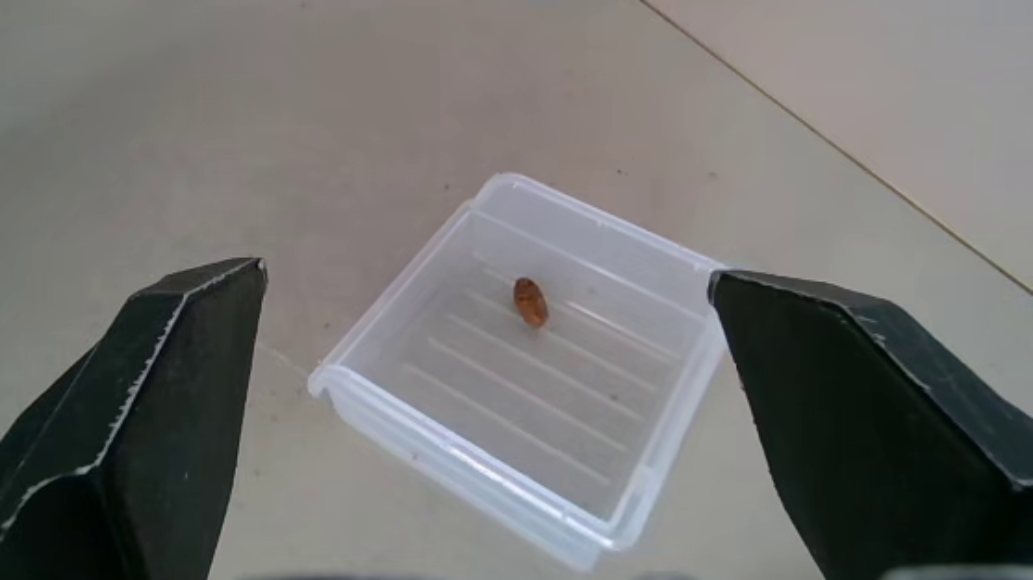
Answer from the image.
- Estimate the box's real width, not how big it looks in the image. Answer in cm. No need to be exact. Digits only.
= 11
